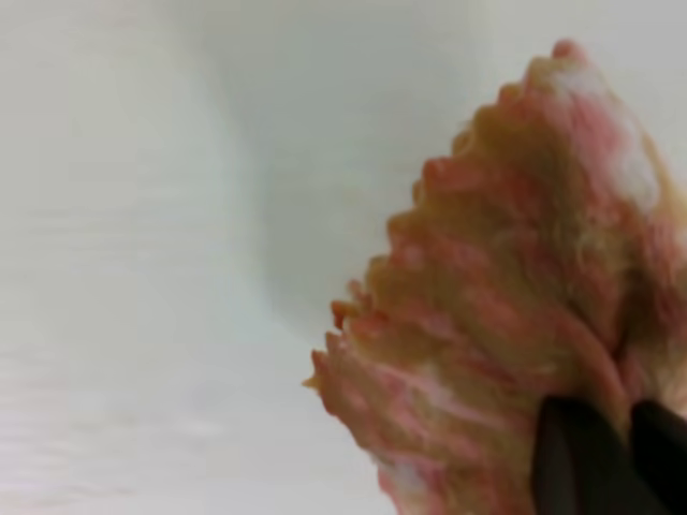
(1) i need the depth for the surface at (223,275)
1) 18.4 cm
2) 35.4 cm
Solution: 1
(2) i need the depth for the surface at (202,75)
1) 2.7 cm
2) 9.3 cm
3) 17.2 cm
4) 5.0 cm
Solution: 3
(3) i need the depth for the surface at (145,84)
1) 17.3 cm
2) 11.9 cm
Solution: 1
(4) i need the depth for the surface at (122,192)
1) 18.0 cm
2) 29.0 cm
Solution: 1
(5) i need the depth for the surface at (179,94)
1) 30.8 cm
2) 9.7 cm
3) 54.8 cm
4) 17.3 cm
Solution: 4
(6) i need the depth for the surface at (225,166)
1) 10.3 cm
2) 17.7 cm
3) 52.3 cm
4) 30.5 cm
Solution: 2
(7) How far from the camera would you say the surface at (405,119) is?
1) 17.4 cm
2) 102.6 cm
3) 31.4 cm
4) 56.8 cm
Solution: 1
(8) What distance separates the surface at (225,166) from the surface at (122,192)?
1) 2.9 cm
2) 1.6 cm
Solution: 1
